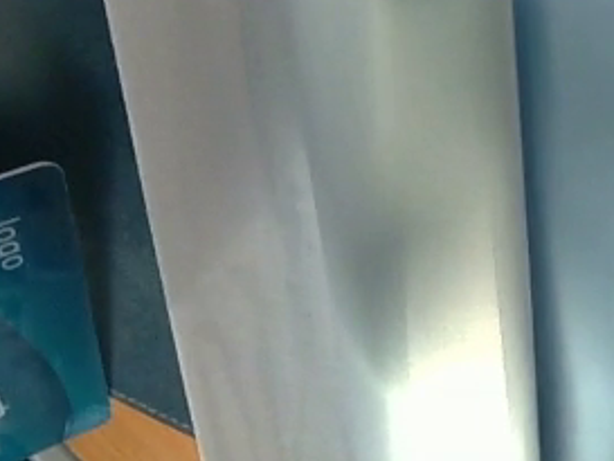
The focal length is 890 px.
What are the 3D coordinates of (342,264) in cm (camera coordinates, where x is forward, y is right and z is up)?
(9.7, 0.4, -0.4)

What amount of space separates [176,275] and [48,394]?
0.214ft

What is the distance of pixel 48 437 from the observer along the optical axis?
0.17 metres

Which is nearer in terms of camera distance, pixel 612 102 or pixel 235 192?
pixel 612 102

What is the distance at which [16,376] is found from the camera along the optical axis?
15.3 centimetres

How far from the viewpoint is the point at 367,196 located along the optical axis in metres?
0.09

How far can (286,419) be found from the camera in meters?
0.13

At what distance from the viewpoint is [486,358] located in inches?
3.50

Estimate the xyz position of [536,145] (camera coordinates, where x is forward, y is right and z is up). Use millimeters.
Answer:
(78, 20, 8)

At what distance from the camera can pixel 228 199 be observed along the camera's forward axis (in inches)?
4.27

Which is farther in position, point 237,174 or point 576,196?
point 237,174

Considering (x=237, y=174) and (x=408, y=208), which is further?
(x=237, y=174)

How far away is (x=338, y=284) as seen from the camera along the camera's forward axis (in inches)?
3.96

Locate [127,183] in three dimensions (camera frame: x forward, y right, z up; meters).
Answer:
(0.135, -0.027, 0.007)

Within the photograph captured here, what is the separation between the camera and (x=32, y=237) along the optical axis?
0.433 ft

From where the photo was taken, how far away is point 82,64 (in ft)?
0.41

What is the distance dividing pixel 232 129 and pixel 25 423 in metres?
0.09

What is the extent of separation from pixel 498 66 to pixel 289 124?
3.6cm

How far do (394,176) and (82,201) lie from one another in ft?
0.25

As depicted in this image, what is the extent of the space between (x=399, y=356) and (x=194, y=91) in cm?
3.7
